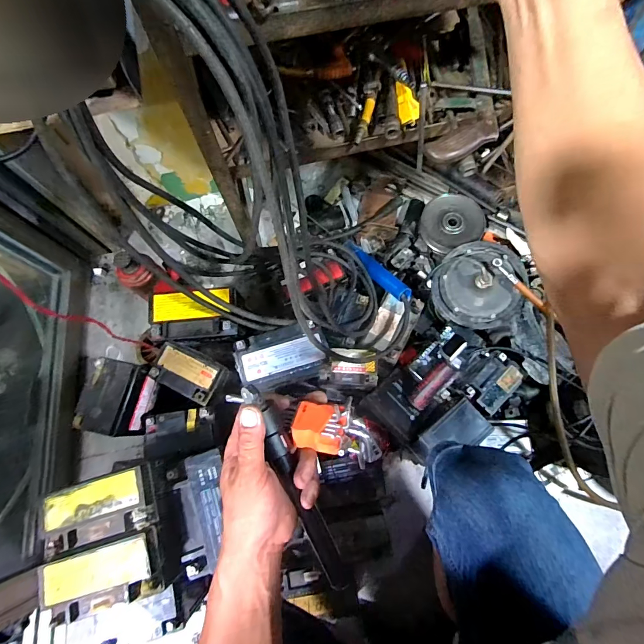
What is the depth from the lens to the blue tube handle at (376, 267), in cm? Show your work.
Opposite edges: (347, 245), (410, 298)
Actual span across the line of sight ≈ 17.6 cm
Apparent span = √((410 - 347)² + (298 - 245)²) = 82 px
Focal length ≈ 370 px
Depth = focal length × actual span / apparent span = 370 × 17.6 / 82 = 79.4 cm
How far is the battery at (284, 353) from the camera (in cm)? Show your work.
Opposite edges: (240, 380), (324, 355)
Actual span across the line of sight ≈ 15.4 cm
Apparent span = √((324 - 240)² + (380 - 355)²) = 88 px
Depth = focal length × actual span / apparent span = 370 × 15.4 / 88 = 64.8 cm
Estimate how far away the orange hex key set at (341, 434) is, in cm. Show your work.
Opposite edges: (291, 424), (382, 451)
Actual span across the line of sight ≈ 9.8 cm
Apparent span = √((382 - 291)² + (451 - 424)²) = 95 px
Depth = focal length × actual span / apparent span = 370 × 9.8 / 95 = 38.2 cm
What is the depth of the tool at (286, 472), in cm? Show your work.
Opposite edges: (246, 388), (349, 585)
Actual span across the line of sight ≈ 22.9 cm
Apparent span = √((349 - 246)² + (585 - 388)²) = 222 px
Depth = focal length × actual span / apparent span = 370 × 22.9 / 222 = 38.2 cm
